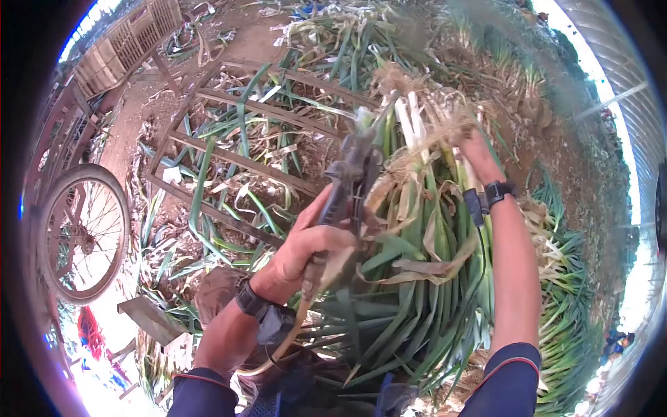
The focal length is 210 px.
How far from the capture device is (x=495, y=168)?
305 millimetres

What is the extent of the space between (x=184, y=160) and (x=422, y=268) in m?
1.112

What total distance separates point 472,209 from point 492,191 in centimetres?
5.4

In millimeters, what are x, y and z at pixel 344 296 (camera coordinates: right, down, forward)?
(-9, 192, 463)

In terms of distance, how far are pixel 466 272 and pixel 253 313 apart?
51.1cm

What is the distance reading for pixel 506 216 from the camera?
0.833 ft

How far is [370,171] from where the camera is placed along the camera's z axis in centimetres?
24.8

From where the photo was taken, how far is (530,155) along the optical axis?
1231mm

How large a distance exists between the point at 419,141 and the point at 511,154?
1.203m

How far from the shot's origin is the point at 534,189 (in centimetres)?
122.2

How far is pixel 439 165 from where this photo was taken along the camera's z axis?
22.48 inches

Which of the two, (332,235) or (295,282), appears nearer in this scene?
(332,235)

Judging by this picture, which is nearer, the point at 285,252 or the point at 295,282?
the point at 285,252

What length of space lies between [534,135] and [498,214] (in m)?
1.831

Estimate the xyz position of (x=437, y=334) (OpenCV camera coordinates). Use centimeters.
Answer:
(20.9, 28.5, 40.9)

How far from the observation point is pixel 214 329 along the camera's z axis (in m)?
0.228

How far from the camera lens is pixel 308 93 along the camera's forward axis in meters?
0.906

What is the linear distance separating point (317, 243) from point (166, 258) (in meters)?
1.010

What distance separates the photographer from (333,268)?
0.318 meters

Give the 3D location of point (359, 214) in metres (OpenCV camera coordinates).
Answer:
(0.014, 0.003, 0.265)
